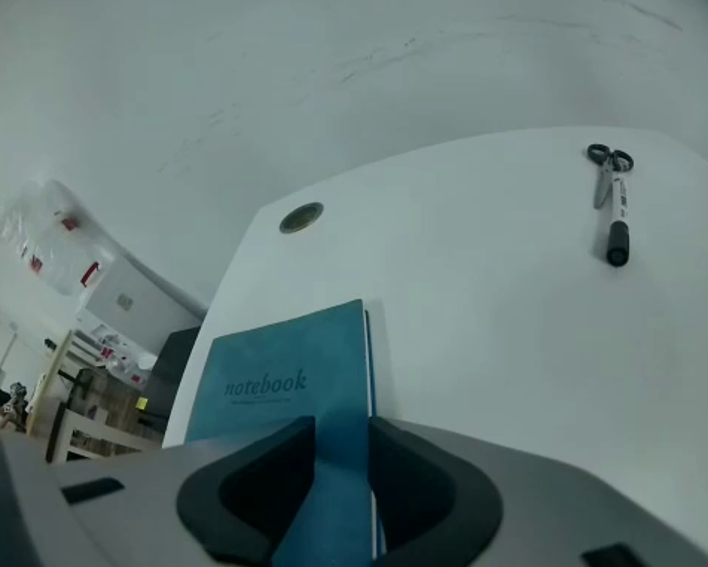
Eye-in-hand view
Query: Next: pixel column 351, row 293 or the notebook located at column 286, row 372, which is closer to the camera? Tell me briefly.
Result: The notebook located at column 286, row 372 is closest.
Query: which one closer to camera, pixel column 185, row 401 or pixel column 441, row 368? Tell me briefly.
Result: Pixel column 441, row 368, by the look of it.
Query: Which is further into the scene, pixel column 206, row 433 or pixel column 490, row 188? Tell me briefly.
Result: Looks like pixel column 490, row 188.
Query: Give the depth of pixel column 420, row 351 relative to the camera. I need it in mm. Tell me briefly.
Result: I'd say 127 mm.
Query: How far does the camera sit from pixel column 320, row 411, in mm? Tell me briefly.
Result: Roughly 112 mm from the viewpoint.
